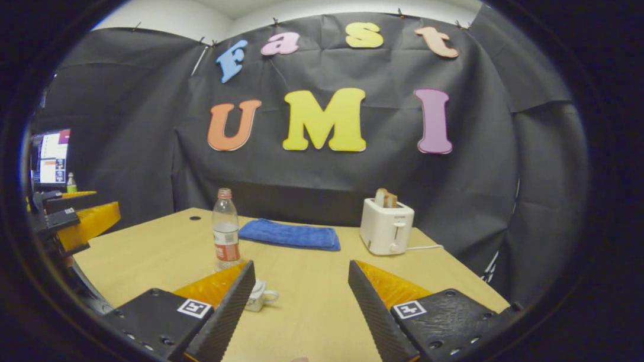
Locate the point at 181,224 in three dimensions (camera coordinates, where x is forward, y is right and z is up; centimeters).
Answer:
(62.1, -58.8, -21.2)

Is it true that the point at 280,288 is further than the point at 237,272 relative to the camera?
Yes

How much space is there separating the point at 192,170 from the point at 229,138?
34.1cm

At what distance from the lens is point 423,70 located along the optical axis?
63.7cm

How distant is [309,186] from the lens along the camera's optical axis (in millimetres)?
789

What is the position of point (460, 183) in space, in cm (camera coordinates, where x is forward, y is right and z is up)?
(62.5, 56.5, -1.3)

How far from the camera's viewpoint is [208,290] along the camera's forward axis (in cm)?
7.9

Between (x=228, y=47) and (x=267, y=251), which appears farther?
(x=228, y=47)

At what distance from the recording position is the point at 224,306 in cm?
6.6

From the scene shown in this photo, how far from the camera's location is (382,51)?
704 millimetres

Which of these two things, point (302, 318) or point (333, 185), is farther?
point (333, 185)

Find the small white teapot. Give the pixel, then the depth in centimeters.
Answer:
[263, 297], 25.8 centimeters

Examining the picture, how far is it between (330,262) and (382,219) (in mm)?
200

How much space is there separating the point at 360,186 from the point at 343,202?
4.14 inches

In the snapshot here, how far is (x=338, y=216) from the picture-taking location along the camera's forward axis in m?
0.79

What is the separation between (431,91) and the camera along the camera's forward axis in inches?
23.98

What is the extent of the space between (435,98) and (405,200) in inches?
19.58

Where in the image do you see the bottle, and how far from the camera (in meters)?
[226,235], 0.357 meters

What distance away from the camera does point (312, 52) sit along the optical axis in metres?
0.80
